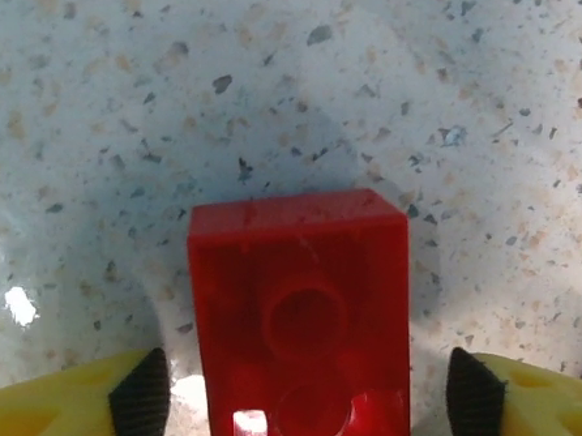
Estimate the distance between the camera and the spot at pixel (291, 428). Use centimetres. Digits only.
=> 8.3
Camera distance of the spot at pixel (234, 353)? Use centimetres. Digits only.
=> 7.8
If I'm looking through this camera, how far away is the spot at pixel (161, 247)? Use centimetres. Digits only.
=> 9.2
Judging from the image, how far is the spot at pixel (122, 298) from the spot at pixel (322, 73)? Use centimetres. Digits only.
=> 5.4
